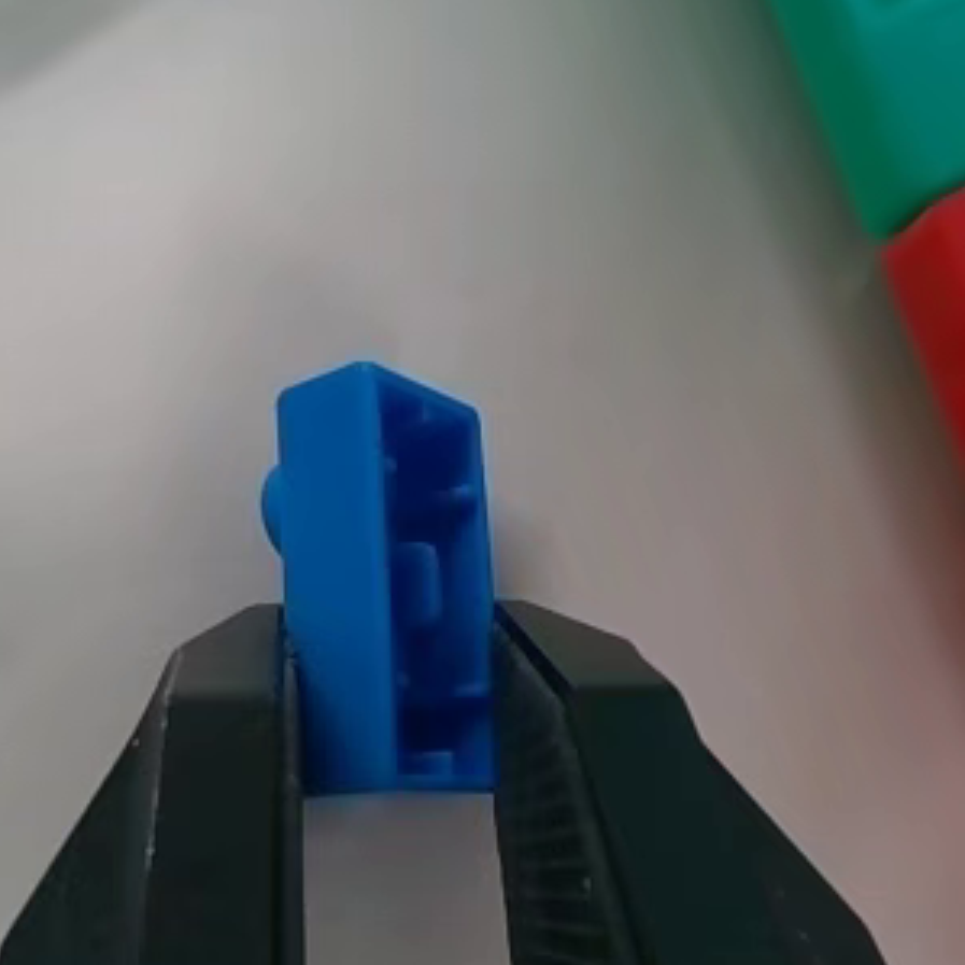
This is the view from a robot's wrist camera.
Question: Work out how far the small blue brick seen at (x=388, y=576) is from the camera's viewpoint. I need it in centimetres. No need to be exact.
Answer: 10 centimetres

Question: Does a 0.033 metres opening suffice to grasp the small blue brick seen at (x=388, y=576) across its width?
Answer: Yes

